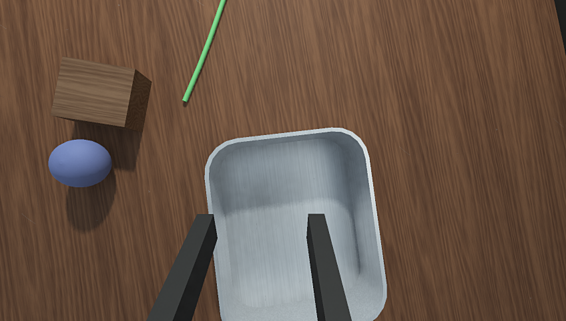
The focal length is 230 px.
How far back from the lens is the ball near (79,163)?
A. 0.081 meters B. 0.177 meters C. 0.037 meters

B. 0.177 meters

the depth at the block near (101,94)?
A. 1.900 meters B. 0.188 meters C. 0.407 meters D. 0.879 meters

B. 0.188 meters

Straight-line distance, the ball near (79,163) to the block near (101,94)?
A. 0.030 meters B. 0.058 meters C. 0.113 meters D. 0.220 meters

B. 0.058 meters

Tell me the distance from the viewpoint to the tray near (275,221).
A. 0.108 meters B. 0.448 meters C. 0.220 meters

C. 0.220 meters

As seen in the photo, which lies farther from the camera: pixel (548,303) or pixel (59,301)?
A. pixel (548,303) B. pixel (59,301)

A. pixel (548,303)

